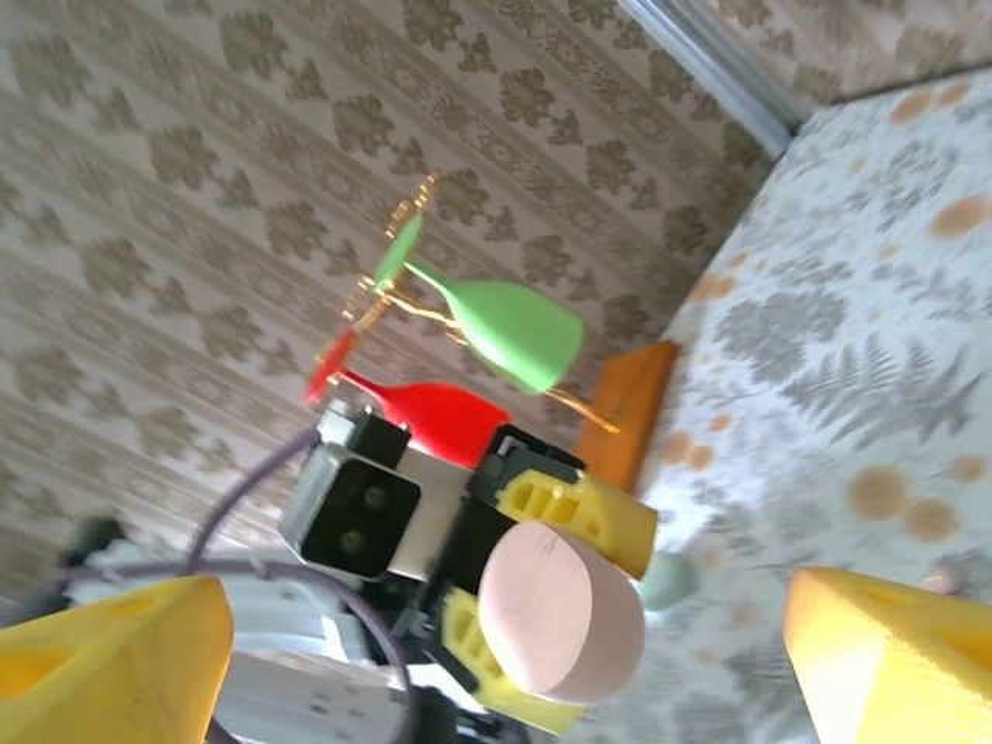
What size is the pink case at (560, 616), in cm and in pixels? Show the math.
True size ≈ 4.2 cm
Edges: (516, 685), (600, 554)
Size in the image = sqrt((600 - 516)^2 + (685 - 554)^2) = 156 px
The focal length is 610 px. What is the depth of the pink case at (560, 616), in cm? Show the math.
Depth = focal length * true size / size in the image = 610 * 4.2 / 156 = 16.4 cm
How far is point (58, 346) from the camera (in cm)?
65.6
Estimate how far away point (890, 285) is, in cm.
49.7
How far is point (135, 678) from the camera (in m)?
0.071
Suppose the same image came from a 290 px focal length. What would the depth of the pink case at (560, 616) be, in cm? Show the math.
Depth = focal length * true size / size in the image = 290 * 4.2 / 156 = 7.8 cm
